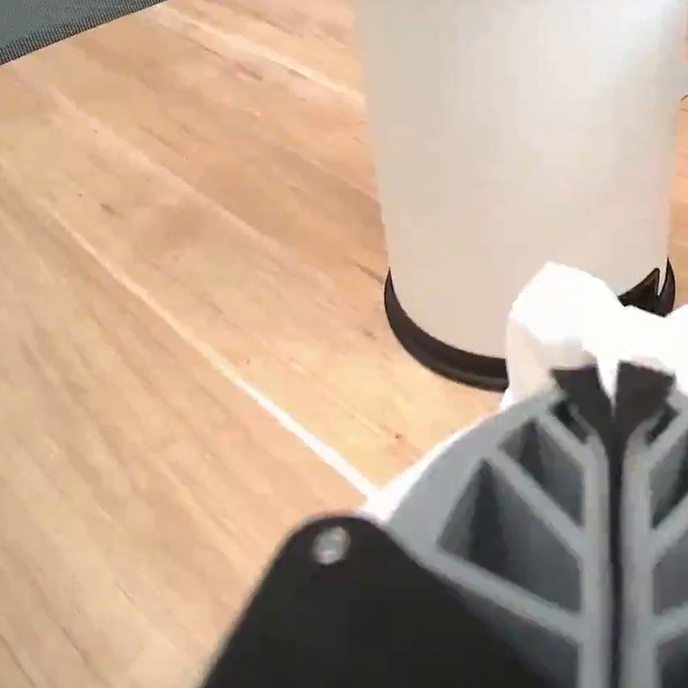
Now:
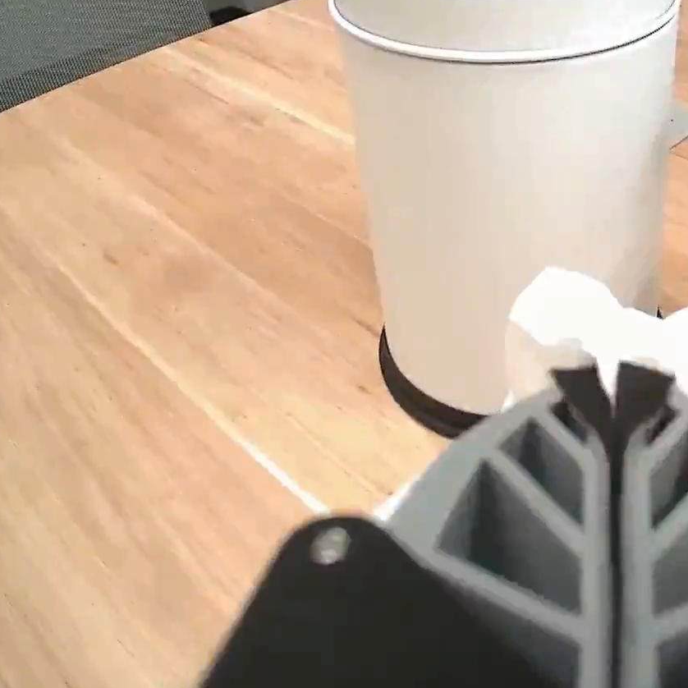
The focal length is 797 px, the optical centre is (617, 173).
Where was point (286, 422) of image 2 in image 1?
[291, 367]
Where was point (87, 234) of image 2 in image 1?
[83, 185]
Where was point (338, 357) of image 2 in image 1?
[342, 303]
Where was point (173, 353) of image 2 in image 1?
[173, 300]
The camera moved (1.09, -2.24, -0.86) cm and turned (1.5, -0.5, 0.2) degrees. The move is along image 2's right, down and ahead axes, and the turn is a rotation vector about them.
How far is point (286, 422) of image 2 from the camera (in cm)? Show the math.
In image 1: (291, 367)
Lens distortion: too large to triangulate
Depth ≈ 45.2 cm
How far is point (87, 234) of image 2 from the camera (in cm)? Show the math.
In image 1: (83, 185)
Lens distortion: too large to triangulate
Depth ≈ 59.6 cm
